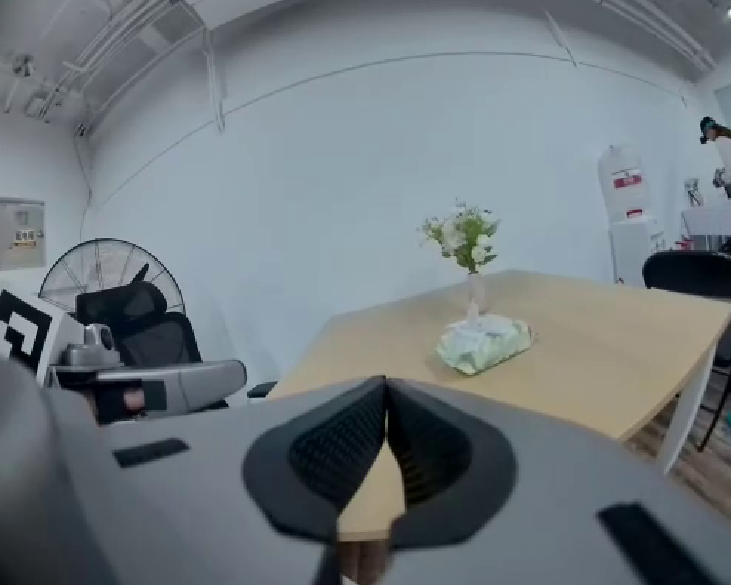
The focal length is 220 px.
> what depth is the pack at <484, 344> at
A) 0.343 meters B) 0.164 meters C) 0.037 meters D) 0.078 meters
A)
> Tell me how far into the scene the surface at <305, 148> sits, measured from the camera.
A) 0.618 meters B) 1.016 meters C) 1.672 meters
B)
> What's the distance between the surface at <564, 378> and the pack at <484, 344>?
A) 0.258 meters B) 0.039 meters C) 0.138 meters D) 0.074 meters
C)
> camera to the surface at <557, 107> distance pls
A) 0.283 meters B) 1.323 meters C) 0.473 meters D) 0.791 meters
D)
> What's the depth to the surface at <571, 382>?
A) 0.660 meters B) 0.465 meters C) 0.231 meters D) 0.328 meters
C)
> How far away from the viewer does the surface at <453, 227> sit?
A) 0.525 meters B) 0.902 meters C) 0.178 meters D) 0.306 meters
A)
